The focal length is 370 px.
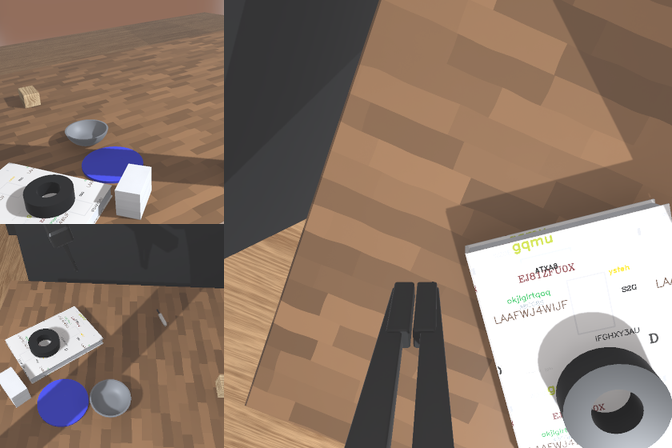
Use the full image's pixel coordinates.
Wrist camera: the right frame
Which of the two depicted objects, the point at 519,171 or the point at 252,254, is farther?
the point at 252,254

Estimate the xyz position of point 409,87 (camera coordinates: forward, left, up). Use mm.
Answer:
(233, 24, 85)

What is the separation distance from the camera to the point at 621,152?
9.27 inches

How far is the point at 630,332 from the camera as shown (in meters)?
0.24

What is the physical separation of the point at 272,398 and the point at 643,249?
0.944ft

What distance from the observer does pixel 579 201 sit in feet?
0.80

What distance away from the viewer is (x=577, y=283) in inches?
9.28

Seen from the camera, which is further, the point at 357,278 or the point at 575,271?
the point at 357,278

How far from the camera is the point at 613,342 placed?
243 mm

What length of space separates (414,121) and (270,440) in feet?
4.62

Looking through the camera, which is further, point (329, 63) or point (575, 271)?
point (329, 63)

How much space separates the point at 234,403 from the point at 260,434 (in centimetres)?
14.0

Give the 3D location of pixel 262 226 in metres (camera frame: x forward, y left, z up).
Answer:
(0.566, 0.281, -0.003)

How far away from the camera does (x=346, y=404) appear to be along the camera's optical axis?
286 millimetres

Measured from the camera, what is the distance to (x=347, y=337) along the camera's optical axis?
0.27m

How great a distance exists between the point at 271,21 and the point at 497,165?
0.32 m

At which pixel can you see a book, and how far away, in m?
(574, 308), 0.239 m

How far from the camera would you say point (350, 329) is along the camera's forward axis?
272 mm
